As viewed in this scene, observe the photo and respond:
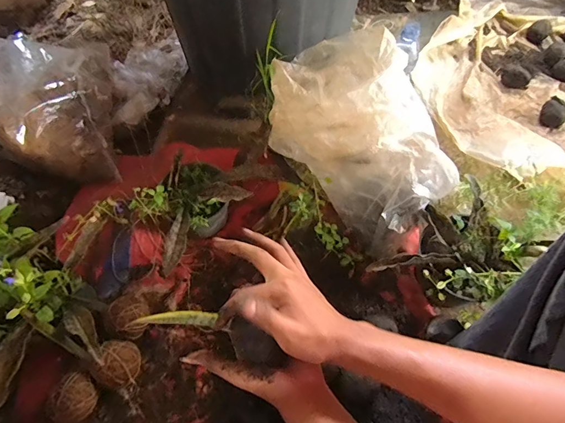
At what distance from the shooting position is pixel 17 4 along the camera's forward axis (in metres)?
1.132

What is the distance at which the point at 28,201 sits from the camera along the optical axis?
2.700 feet

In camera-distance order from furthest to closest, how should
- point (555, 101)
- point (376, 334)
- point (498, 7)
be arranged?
point (498, 7) → point (555, 101) → point (376, 334)

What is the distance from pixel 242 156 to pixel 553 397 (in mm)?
561

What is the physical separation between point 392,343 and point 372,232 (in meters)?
0.332

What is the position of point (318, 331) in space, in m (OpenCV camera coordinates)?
(0.032, 0.107, 0.349)

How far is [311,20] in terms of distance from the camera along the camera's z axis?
67.2cm

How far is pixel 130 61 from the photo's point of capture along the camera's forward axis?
94.0cm

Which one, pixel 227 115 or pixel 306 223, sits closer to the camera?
pixel 306 223

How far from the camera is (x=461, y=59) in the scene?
0.987 meters

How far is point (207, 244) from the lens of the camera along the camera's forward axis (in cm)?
74.7

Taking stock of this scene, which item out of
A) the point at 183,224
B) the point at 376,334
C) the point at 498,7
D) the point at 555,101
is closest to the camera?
the point at 376,334

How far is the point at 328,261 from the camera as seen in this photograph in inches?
28.67

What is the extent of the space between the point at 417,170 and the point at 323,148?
0.147 m

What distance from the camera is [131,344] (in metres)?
0.625

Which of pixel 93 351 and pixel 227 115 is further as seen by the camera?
pixel 227 115

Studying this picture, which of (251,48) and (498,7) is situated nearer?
(251,48)

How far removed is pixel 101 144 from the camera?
31.80 inches

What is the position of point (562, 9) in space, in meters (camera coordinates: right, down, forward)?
(0.799, -0.579, 1.103)

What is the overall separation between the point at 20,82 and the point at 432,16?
105.7 centimetres

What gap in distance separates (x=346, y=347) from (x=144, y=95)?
0.740 m

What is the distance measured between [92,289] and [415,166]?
1.986 feet

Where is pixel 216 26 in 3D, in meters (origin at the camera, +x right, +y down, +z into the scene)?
(-0.120, -0.337, 0.680)
